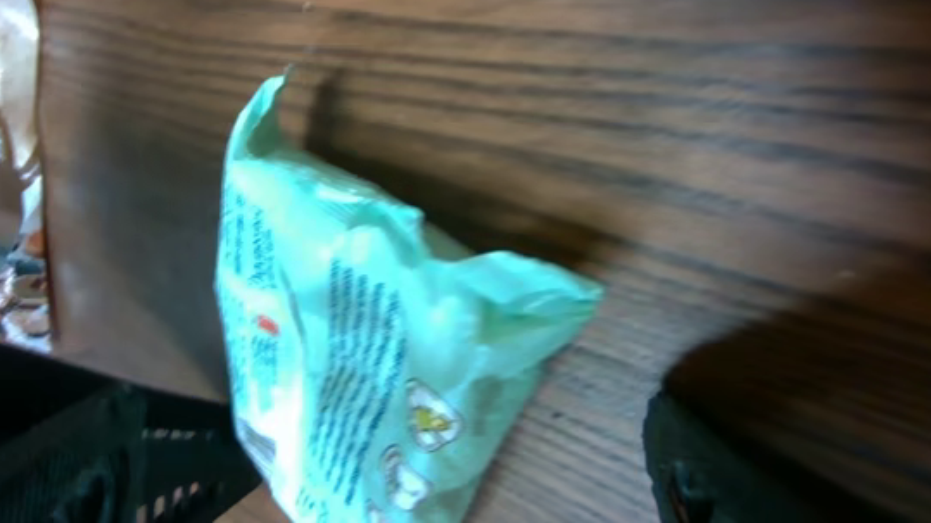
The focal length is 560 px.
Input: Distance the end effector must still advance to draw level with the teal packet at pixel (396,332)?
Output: 0.2 inches
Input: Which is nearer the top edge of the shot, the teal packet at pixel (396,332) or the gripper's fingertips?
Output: the teal packet at pixel (396,332)
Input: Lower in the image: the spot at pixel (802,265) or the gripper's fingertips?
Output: the gripper's fingertips
